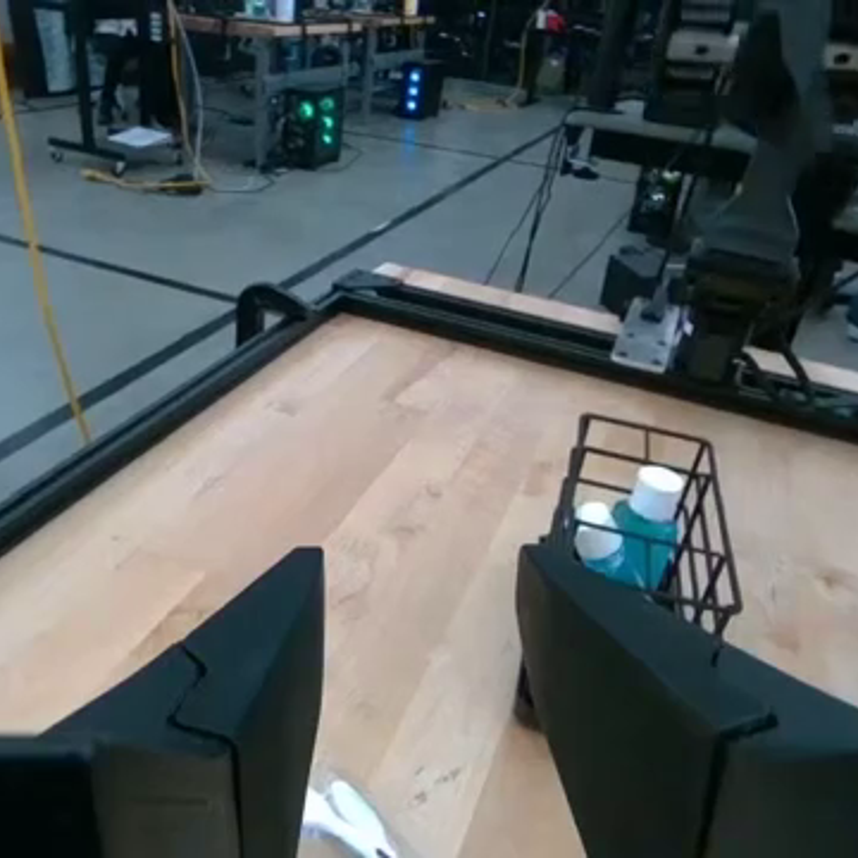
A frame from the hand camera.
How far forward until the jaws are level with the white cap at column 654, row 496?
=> 26.3 cm.
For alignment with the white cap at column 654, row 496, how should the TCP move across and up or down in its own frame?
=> Right by 14.7 cm, down by 10.8 cm.
